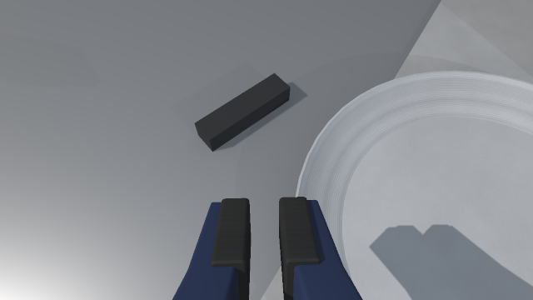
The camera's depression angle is 59°.
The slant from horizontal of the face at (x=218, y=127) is 1°.
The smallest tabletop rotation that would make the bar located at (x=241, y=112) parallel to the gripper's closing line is 38°.
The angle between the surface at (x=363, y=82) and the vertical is 90°.
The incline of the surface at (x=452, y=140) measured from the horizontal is 0°.
